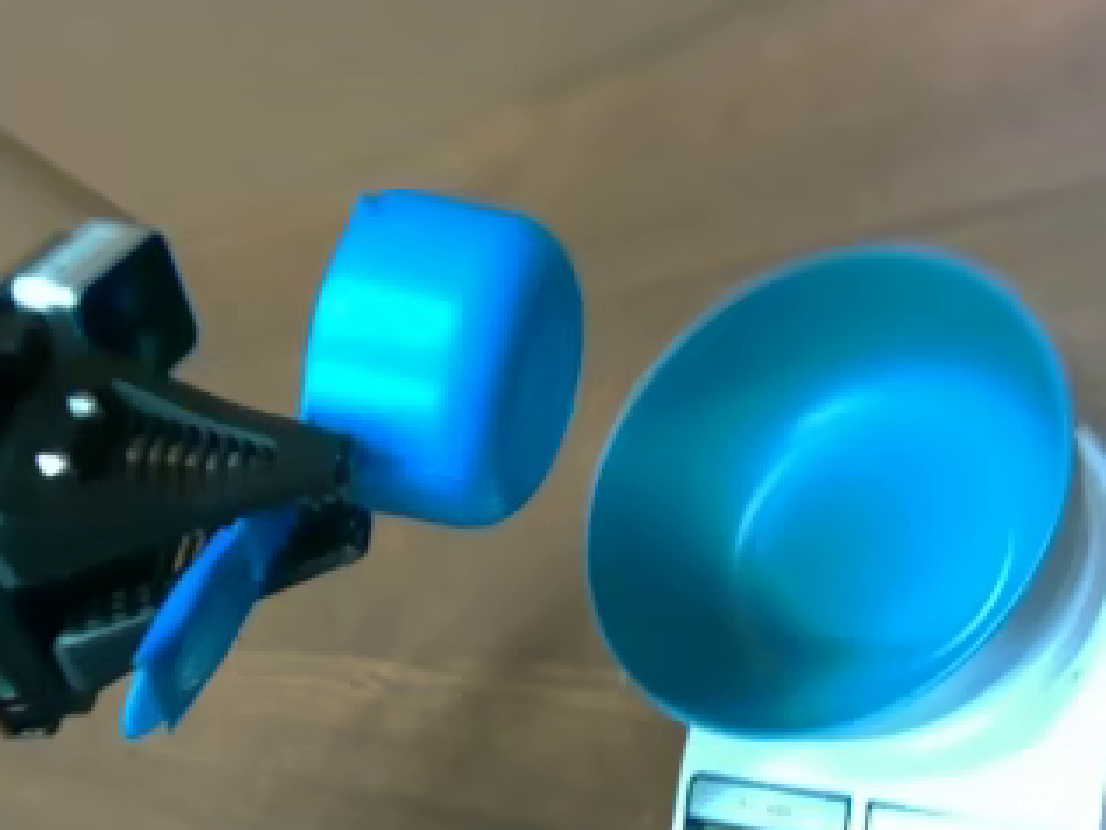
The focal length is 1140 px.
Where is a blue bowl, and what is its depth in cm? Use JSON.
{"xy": [831, 485], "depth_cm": 42.6}
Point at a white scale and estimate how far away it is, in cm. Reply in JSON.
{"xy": [932, 821], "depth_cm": 38.1}
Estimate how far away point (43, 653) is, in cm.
27.1
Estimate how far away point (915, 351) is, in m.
0.394
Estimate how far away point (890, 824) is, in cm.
39.0
